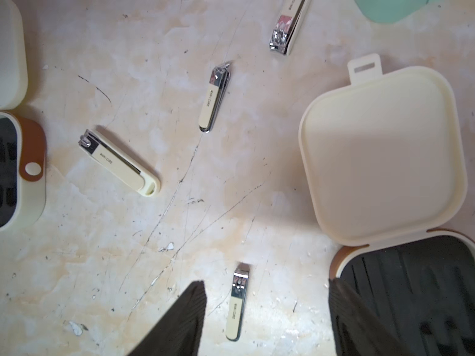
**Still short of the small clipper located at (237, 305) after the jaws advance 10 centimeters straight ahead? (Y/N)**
N

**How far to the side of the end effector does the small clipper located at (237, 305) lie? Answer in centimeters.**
2.2 left

